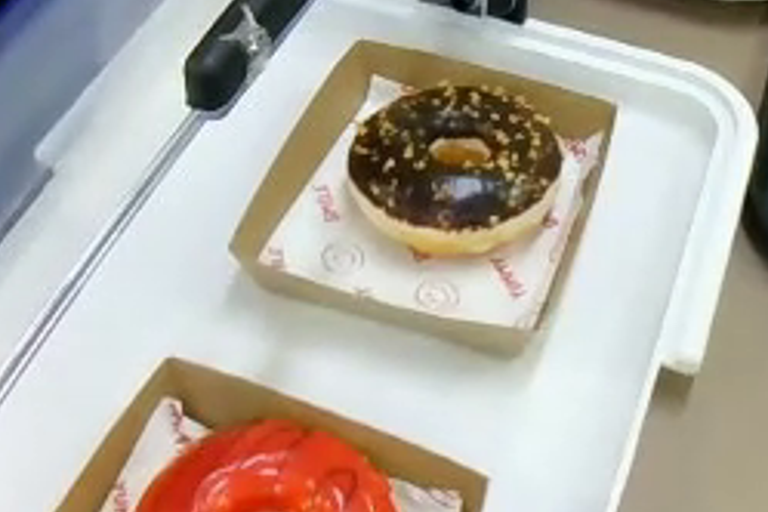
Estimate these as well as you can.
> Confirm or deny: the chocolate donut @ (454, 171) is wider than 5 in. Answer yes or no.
no
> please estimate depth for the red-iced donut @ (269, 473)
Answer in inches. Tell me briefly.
It's about 14.3 in away.
